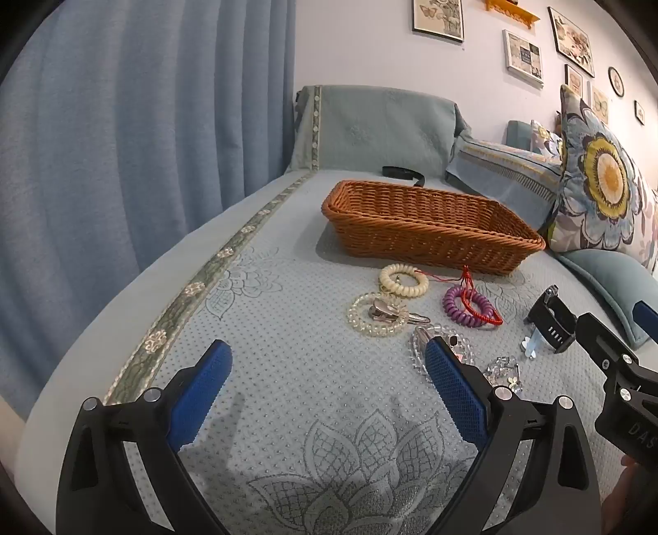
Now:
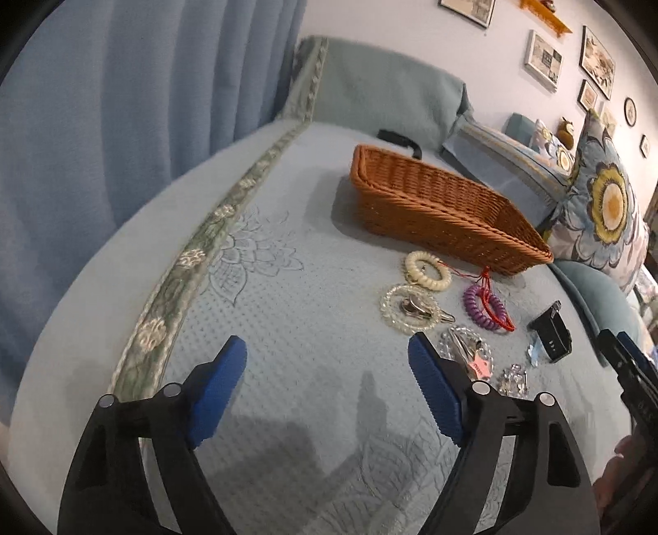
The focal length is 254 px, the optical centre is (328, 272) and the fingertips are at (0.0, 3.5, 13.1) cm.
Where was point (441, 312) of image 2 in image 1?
[411, 314]
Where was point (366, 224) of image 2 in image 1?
[347, 249]
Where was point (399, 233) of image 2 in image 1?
[376, 251]
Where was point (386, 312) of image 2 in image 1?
[352, 319]
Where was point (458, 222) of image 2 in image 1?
[423, 228]
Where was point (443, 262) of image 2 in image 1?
[421, 271]
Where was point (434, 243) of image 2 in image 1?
[412, 255]
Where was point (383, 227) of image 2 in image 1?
[360, 248]
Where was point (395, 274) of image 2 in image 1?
[370, 287]
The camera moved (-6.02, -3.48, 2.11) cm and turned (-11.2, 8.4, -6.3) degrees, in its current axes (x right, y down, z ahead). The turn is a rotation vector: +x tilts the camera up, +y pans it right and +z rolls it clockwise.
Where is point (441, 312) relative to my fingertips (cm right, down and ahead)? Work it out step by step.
In image 1: (411, 314)
Lens distortion: too large to triangulate
Estimated depth ≈ 21.3 cm
Right of the camera ≈ 10.3 cm
Down from the camera ≈ 3.6 cm
Offset = (right, down, depth) - fingertips = (10.3, 3.6, 21.3) - (0.0, 3.5, 13.1) = (10.3, 0.1, 8.2) cm
Between the fingers? no
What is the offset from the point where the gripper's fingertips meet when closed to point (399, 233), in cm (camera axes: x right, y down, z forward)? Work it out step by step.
In image 1: (376, 251)
Lens distortion: small
Without the rotation = (376, 251) rotated by (11.2, -8.4, 6.3) degrees = (344, 204)
Parallax in x = 344 - 399 = -55 px
Pixels from centre = 344 - 328 = 16 px
Depth = (focal length × move right - pixels from centre × move ahead) / parallax = (254 × (-6.02) - 16 × 2.11) / (-55) = (-1529.08 - 33.76) / (-55) = -1562.84 / (-55) = 28.4 cm
Right of the camera ≈ 8.3 cm
Down from the camera ≈ -4.5 cm
Offset = (right, down, depth) - fingertips = (8.3, -4.5, 28.4) - (0.0, 3.5, 13.1) = (8.3, -8.0, 15.3) cm
Between the fingers? no
